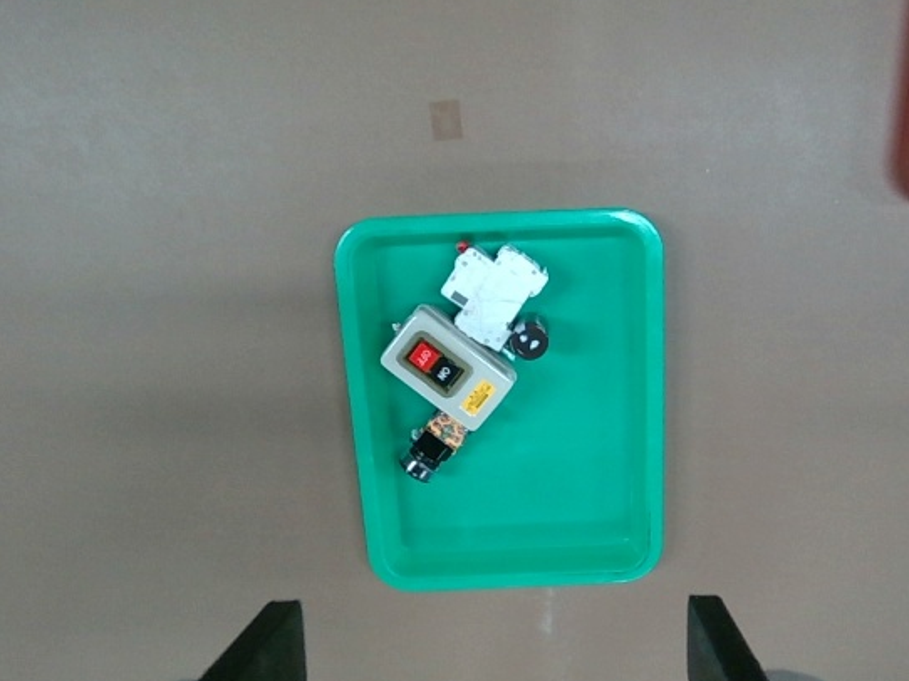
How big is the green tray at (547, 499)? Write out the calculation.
Actual size ≈ 33.4 cm
Edges: (497, 213), (511, 586)
Size in the image = √((511 - 497)² + (586 - 213)²) = 373 px
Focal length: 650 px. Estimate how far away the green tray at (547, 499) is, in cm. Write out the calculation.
Depth = focal length · actual size / size in the image = 650 · 33.4 / 373 = 58.2 cm
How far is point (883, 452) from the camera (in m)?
0.594
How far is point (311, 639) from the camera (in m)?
0.641
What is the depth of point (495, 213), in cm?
51.9
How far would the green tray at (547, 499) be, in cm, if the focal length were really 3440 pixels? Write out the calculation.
Depth = focal length · actual size / size in the image = 3440 · 33.4 / 373 = 308.0 cm
